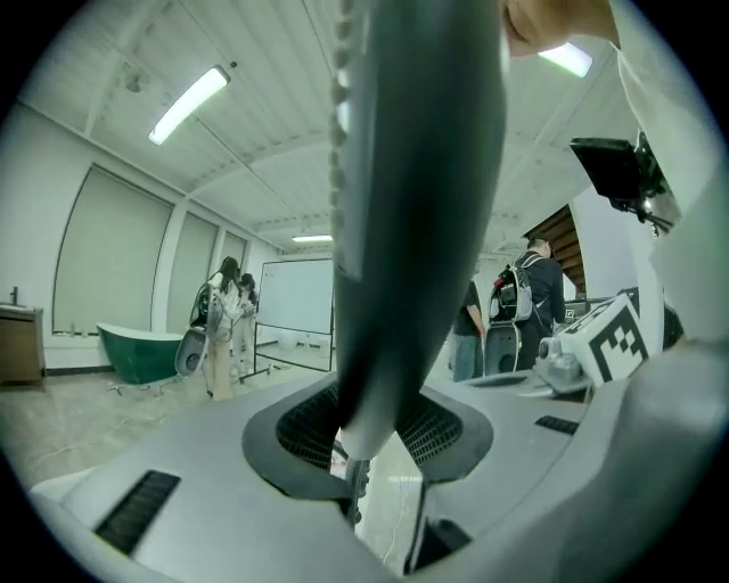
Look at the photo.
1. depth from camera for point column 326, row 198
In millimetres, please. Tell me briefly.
The estimated depth of point column 326, row 198 from the camera is 3297 mm.
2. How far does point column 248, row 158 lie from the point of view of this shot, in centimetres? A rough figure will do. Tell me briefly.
Point column 248, row 158 appears at a camera distance of 190 cm.
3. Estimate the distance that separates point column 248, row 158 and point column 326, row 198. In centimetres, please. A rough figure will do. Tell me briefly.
As the crow flies, point column 248, row 158 to point column 326, row 198 is 168 cm.
